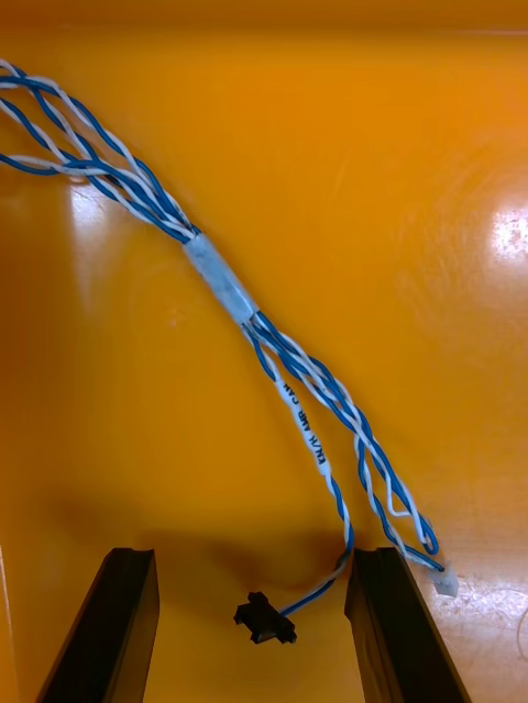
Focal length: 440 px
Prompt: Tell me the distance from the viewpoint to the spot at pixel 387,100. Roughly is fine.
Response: 0.08 meters.

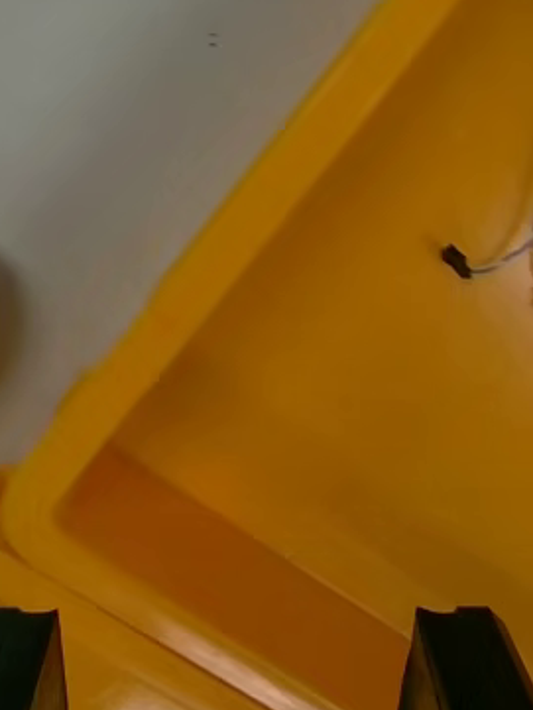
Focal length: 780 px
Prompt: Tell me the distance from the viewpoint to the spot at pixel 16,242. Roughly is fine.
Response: 0.28 meters.

